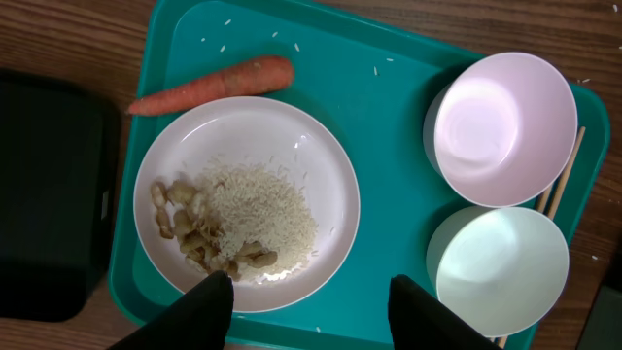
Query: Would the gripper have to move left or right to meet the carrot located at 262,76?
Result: left
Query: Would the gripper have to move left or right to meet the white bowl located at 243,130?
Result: left
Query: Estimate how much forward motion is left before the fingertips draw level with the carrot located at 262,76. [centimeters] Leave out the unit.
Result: 17.5
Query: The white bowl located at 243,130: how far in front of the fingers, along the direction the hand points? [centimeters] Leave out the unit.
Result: 18.2
